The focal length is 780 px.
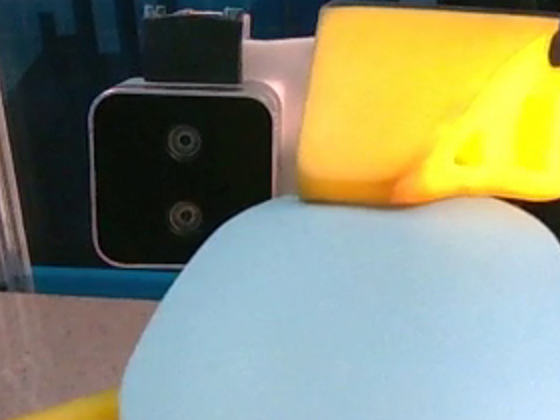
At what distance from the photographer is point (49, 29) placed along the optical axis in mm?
763

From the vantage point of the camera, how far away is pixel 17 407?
0.599 m

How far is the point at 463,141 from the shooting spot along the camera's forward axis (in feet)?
0.296

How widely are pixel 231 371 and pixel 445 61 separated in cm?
5.1

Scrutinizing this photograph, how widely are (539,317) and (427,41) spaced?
4.4cm

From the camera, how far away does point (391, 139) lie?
0.090 metres

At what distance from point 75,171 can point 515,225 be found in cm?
76.3

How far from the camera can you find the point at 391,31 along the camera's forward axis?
10.1 cm

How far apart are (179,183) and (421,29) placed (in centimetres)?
9.1

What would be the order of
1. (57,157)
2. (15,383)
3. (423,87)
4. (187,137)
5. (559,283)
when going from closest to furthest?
(559,283) → (423,87) → (187,137) → (15,383) → (57,157)

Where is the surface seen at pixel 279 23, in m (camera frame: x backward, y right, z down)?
(-0.686, 0.000, -0.166)

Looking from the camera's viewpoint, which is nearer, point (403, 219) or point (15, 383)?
point (403, 219)

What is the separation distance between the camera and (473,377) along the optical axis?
6.2 cm

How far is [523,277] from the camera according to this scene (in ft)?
0.241

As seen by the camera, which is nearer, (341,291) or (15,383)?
(341,291)

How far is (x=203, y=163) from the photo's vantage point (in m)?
0.178

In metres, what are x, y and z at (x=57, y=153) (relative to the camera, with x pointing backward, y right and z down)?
(-0.809, -0.218, -0.059)

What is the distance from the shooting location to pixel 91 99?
776 millimetres

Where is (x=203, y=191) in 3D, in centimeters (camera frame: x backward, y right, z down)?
(-18.0, -1.7, -0.5)

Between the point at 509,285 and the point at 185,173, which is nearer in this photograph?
the point at 509,285

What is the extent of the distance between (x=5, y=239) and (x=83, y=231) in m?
0.078

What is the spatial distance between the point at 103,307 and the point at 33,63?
0.246 meters

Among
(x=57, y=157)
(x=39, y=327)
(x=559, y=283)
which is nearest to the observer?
(x=559, y=283)
